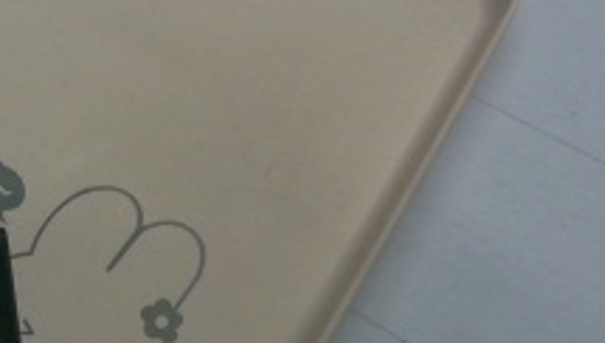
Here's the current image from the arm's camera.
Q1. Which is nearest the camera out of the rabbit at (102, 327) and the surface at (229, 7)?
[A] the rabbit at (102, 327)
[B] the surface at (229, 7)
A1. A

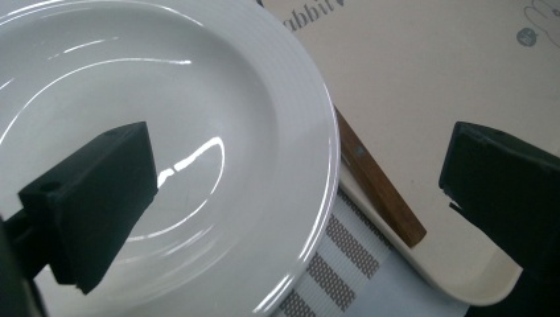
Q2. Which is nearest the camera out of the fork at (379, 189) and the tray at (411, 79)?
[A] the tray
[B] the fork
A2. B

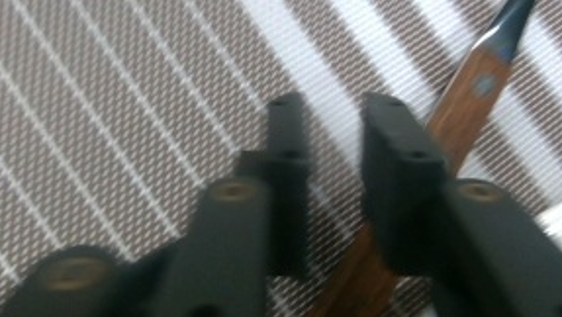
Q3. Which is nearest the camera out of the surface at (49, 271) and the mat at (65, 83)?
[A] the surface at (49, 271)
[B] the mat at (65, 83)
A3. A

